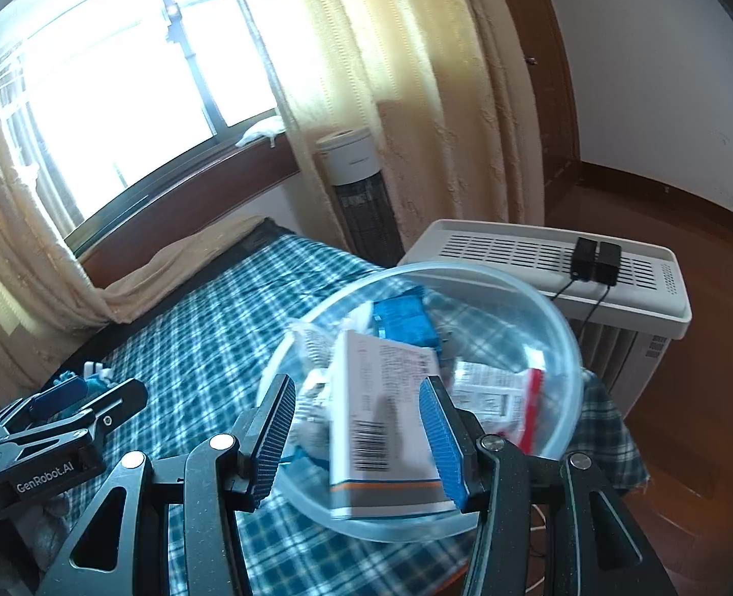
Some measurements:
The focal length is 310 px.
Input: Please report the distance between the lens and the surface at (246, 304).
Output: About 39.2 cm from the camera.
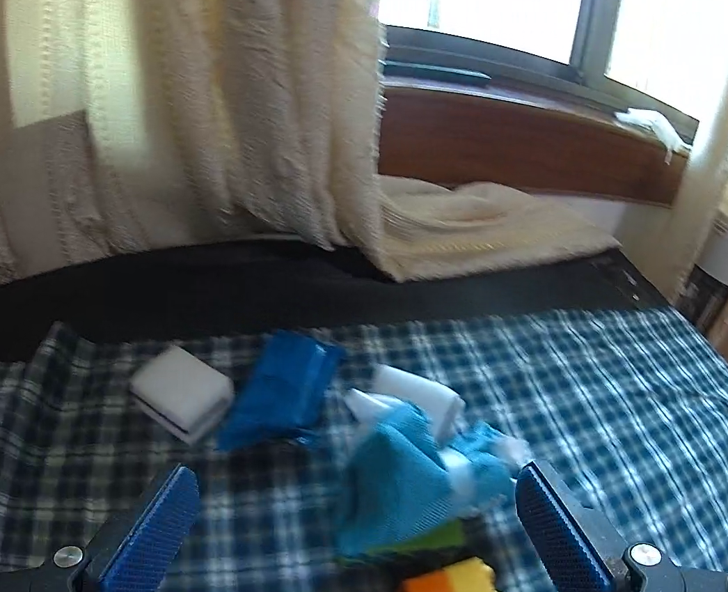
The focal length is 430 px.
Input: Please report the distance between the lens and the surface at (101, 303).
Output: About 33.1 cm from the camera.
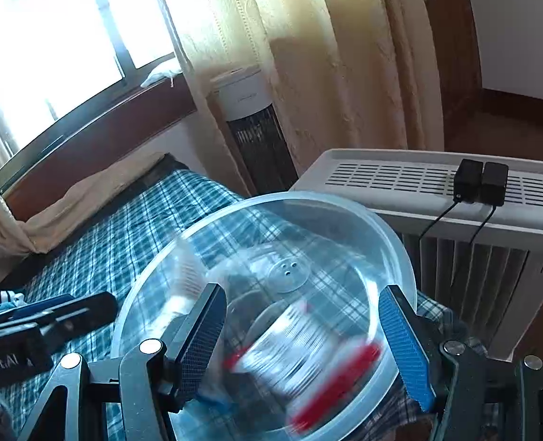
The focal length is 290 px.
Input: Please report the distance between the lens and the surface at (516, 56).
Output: About 129.2 cm from the camera.
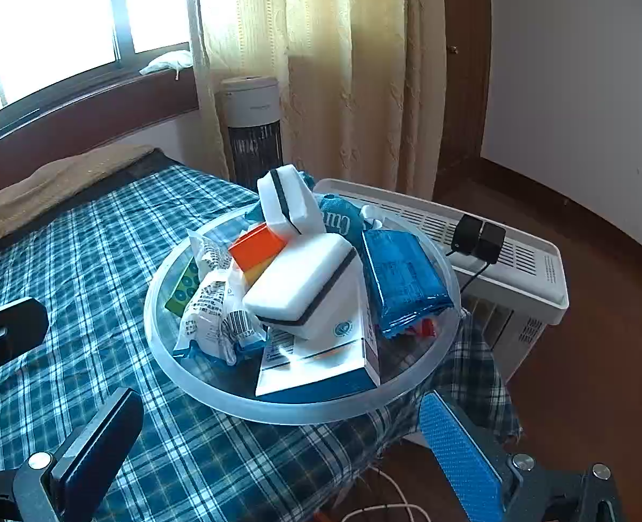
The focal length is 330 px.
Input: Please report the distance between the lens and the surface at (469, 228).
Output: About 50.7 cm from the camera.
